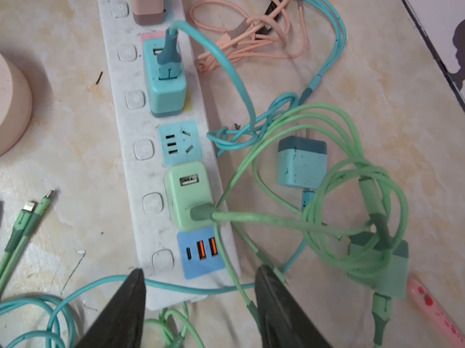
- On which side, left or right, of the fingers is the white power strip at x=125, y=151?
- left
- By how much should the gripper move forward to bring its tips level with the white power strip at x=125, y=151, in metres?
- 0.107 metres
- Does aligning the hand with the loose teal plug at x=300, y=162 involve moving right? Yes or no?
- yes
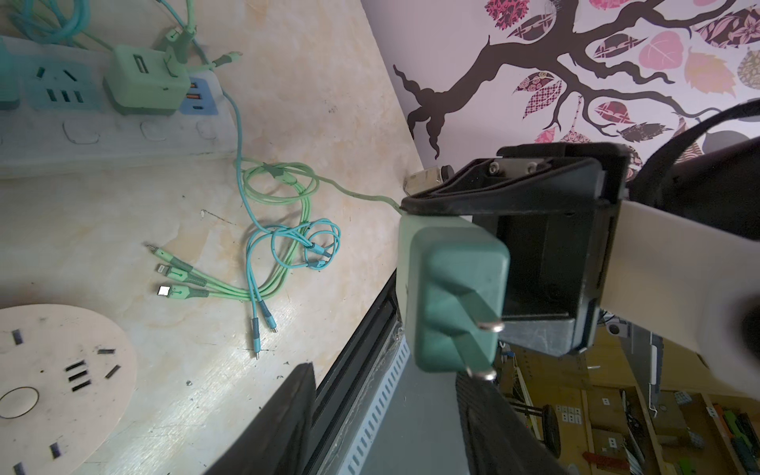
- On which side, left or right, of the fingers is the strip at x=102, y=139?
- left
- By how much should the gripper move forward to bring its tips level with the strip at x=102, y=139, in metres?
- 0.139 metres
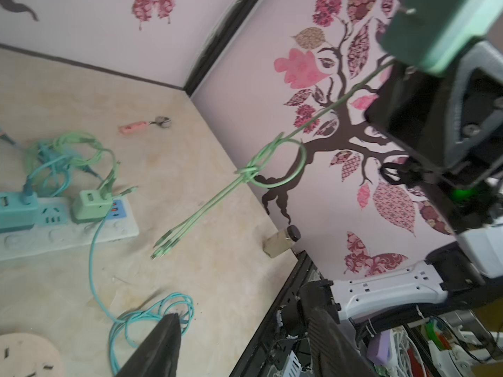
- On which side, left or right, of the fingers is the teal plug at x=10, y=209?
- left
- By how much should the gripper move forward to bring its tips level with the power strip at x=12, y=243, in metres?
- 0.162 metres
